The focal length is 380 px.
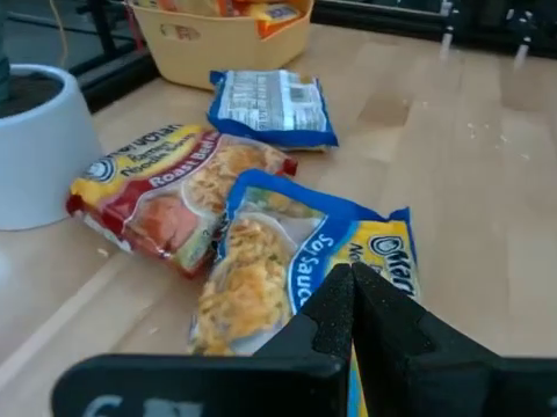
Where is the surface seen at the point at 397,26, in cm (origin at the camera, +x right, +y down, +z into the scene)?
(18.7, -28.7, 57.6)

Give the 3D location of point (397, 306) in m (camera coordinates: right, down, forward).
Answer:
(0.024, 0.020, 0.075)

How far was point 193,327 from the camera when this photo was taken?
16.7cm

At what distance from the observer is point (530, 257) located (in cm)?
22.9

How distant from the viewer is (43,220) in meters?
0.262

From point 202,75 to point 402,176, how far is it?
238mm

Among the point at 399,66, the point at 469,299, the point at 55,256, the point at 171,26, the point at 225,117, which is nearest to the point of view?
the point at 469,299

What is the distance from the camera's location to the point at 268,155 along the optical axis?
28.2 cm

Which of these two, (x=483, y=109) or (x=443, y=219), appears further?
(x=483, y=109)

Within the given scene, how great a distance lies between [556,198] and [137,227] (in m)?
0.302

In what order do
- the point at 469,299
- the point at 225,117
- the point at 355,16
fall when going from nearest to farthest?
the point at 469,299, the point at 225,117, the point at 355,16

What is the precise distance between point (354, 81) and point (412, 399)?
43.3 cm

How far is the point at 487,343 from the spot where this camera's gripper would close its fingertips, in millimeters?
130

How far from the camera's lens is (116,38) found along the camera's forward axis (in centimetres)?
296.9

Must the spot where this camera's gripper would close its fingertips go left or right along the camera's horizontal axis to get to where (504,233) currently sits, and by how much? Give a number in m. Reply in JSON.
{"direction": "right", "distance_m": 0.136}

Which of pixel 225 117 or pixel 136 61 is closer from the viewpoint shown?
pixel 225 117

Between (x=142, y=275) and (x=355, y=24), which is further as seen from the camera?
(x=355, y=24)

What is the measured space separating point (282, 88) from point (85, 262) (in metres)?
0.222

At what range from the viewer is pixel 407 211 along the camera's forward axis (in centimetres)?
24.6

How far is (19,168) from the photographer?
0.238 meters

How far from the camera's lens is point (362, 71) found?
467mm

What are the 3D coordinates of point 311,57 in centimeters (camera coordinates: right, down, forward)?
(4.5, -20.4, 50.5)

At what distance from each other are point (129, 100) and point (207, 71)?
3.42 inches

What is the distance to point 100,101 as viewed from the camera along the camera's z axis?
38.9 centimetres

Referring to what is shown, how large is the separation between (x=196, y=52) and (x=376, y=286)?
1.195 ft

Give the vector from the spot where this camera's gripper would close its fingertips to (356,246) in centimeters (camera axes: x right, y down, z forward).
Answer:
(2.5, 0.1, 10.5)

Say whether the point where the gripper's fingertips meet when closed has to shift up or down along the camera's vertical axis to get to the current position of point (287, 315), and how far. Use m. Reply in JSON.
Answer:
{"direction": "down", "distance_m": 0.027}
